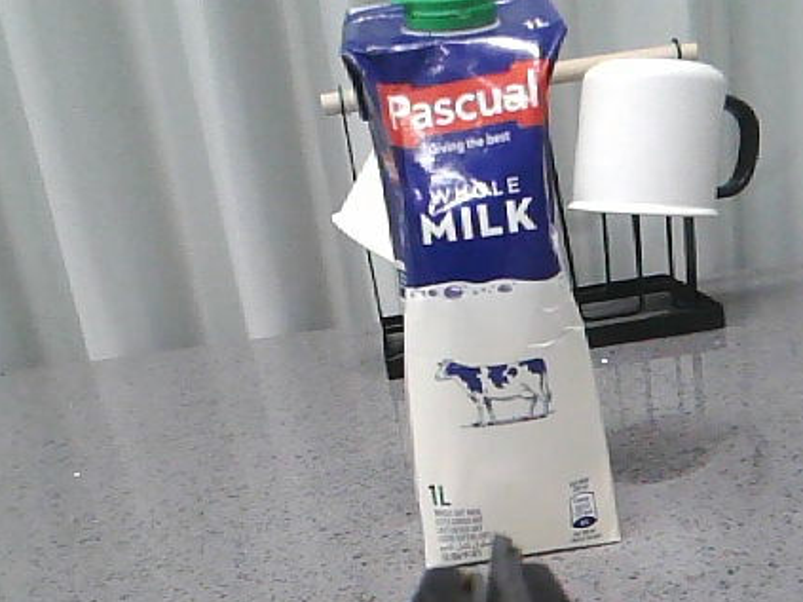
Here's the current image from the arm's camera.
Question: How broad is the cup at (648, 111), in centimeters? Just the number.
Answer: 8.5

